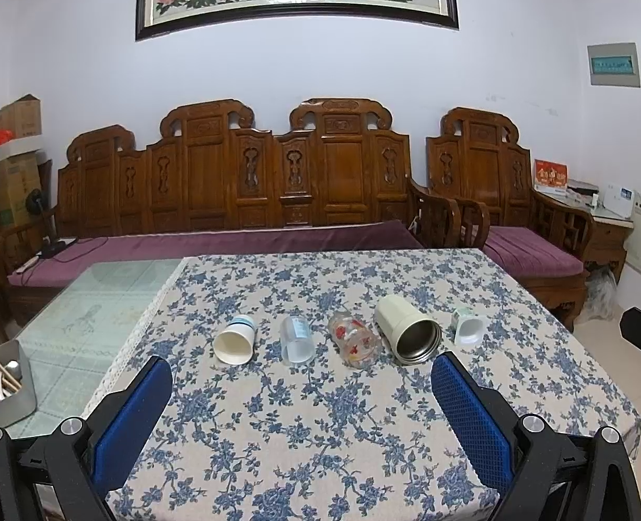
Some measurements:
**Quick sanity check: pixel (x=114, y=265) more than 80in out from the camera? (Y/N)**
N

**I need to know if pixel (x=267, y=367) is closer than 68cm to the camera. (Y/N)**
Y

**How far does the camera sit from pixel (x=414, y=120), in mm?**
Around 1572mm

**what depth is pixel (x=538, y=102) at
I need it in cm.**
Around 150.6cm

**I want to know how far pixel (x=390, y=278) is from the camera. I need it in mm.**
Around 850mm

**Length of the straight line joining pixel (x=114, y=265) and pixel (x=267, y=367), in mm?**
Around 755mm

